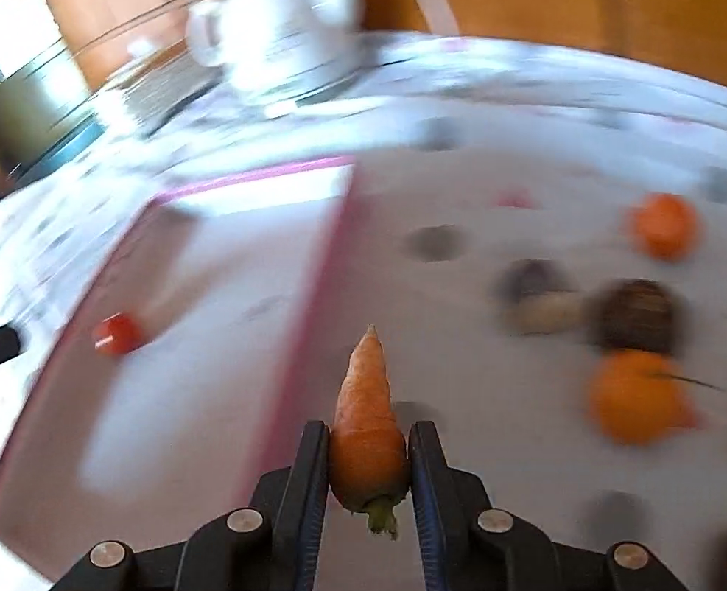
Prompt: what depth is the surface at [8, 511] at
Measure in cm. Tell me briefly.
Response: The camera is 19.7 centimetres from the surface at [8, 511].

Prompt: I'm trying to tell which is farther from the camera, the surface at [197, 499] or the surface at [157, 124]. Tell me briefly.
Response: The surface at [157, 124].

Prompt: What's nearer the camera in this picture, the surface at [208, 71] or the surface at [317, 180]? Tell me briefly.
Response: The surface at [317, 180] is closer.

